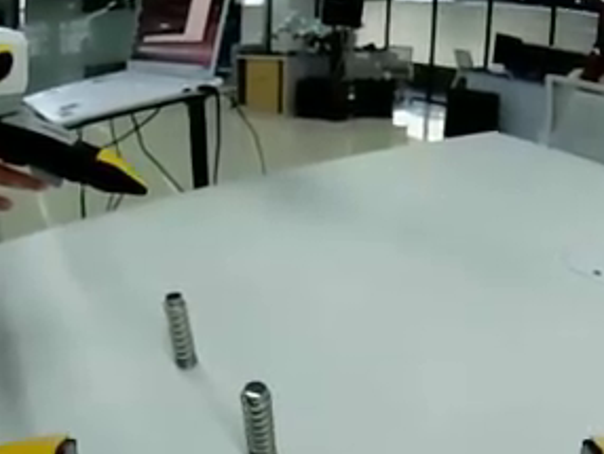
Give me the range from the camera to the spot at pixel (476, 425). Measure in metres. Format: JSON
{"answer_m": 0.248}

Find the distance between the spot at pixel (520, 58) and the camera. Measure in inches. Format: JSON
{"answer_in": 177.8}

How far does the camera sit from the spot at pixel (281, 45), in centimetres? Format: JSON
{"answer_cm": 558.8}

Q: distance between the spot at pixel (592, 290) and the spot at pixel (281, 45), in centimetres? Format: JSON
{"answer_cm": 577.7}

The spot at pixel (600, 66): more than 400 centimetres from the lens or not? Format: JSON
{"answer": false}

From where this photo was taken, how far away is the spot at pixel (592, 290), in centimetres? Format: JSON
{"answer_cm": 39.6}

